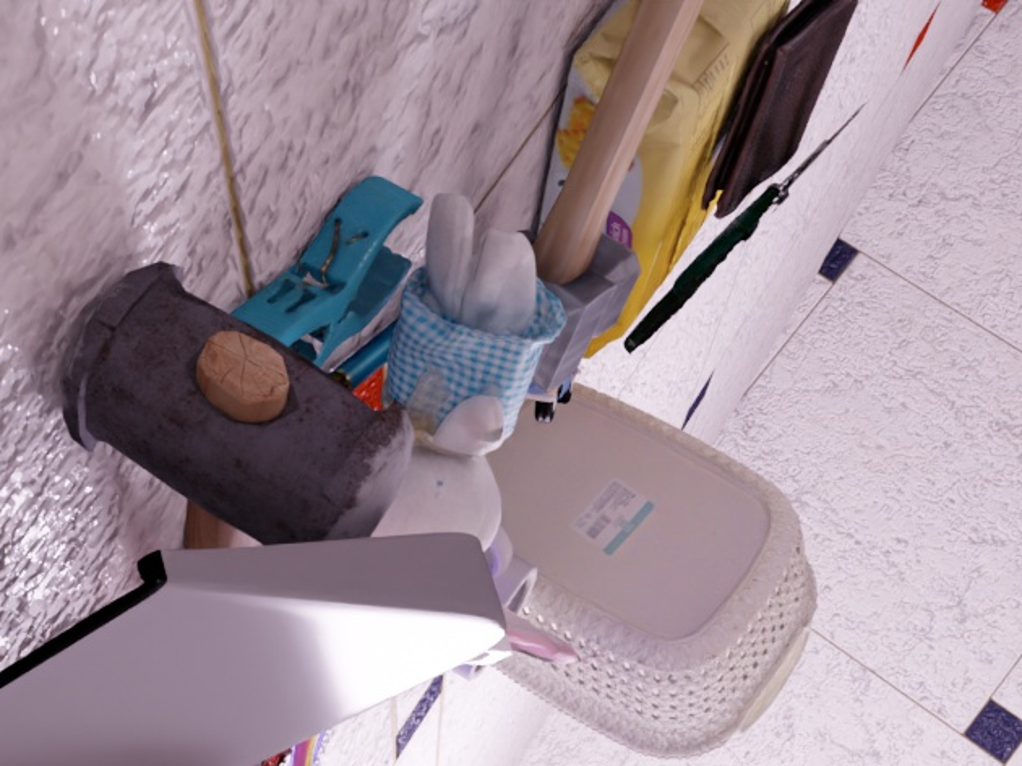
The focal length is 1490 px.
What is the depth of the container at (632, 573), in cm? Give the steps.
Edge pixels: (651, 416), (651, 756)
Real size ≈ 21.5 cm
Size in pixels = 756 - 416 = 340 px
Distance = focal length · real size / size in pixels = 1490 · 21.5 / 340 = 94.2 cm
